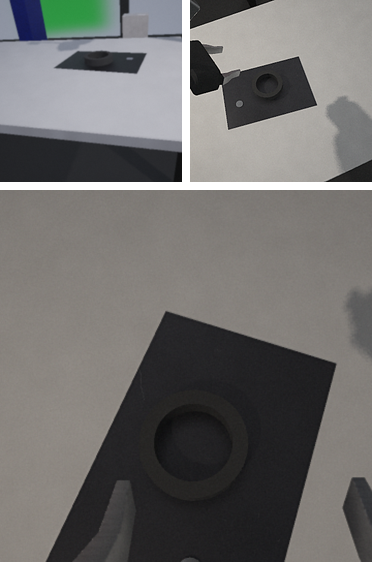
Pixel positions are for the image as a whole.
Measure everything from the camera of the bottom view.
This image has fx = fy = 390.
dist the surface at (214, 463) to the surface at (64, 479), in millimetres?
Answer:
about 150 millimetres
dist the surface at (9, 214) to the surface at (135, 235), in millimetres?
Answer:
about 181 millimetres
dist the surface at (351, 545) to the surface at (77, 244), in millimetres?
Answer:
about 469 millimetres
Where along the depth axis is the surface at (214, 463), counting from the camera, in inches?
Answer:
about 15.3 inches
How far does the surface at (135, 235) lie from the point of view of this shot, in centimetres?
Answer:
about 51.5 centimetres
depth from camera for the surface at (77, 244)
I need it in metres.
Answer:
about 0.515 metres
